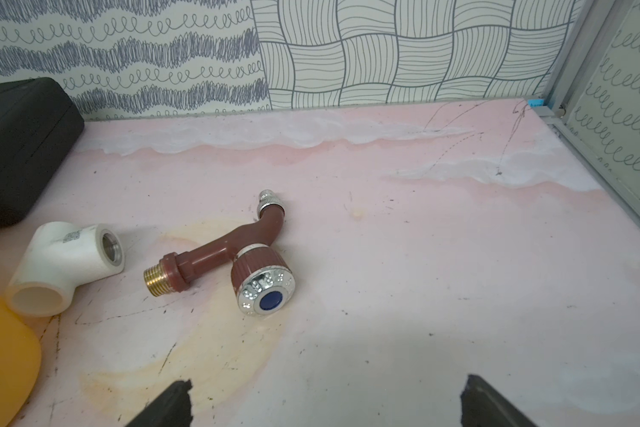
How much lateral travel brings the tool tip in line with the brown tap @ (236, 248) (inches)? Count left as positive.
Answer: 2.5
In the approach direction, what's the distance between the fingertips and the brown tap @ (236, 248) (inches)?
Answer: 4.6
What is the projected distance from the fingertips to the white pipe tee @ (58, 263) along the approach direction (inches)?
Answer: 4.0
